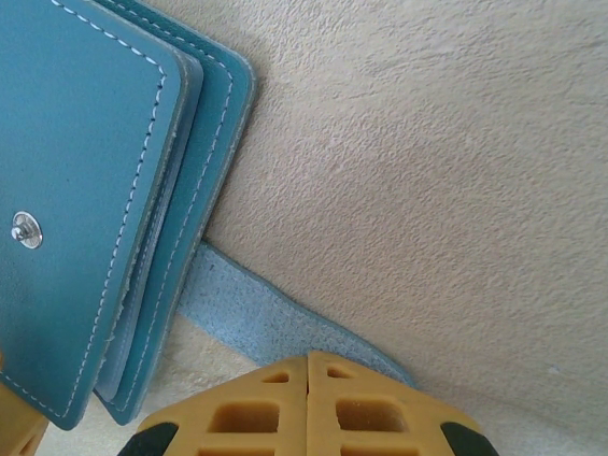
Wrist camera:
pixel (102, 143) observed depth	8 cm
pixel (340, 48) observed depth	7 cm
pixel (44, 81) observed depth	8 cm
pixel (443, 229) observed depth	7 cm
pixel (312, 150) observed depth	8 cm
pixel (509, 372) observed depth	8 cm
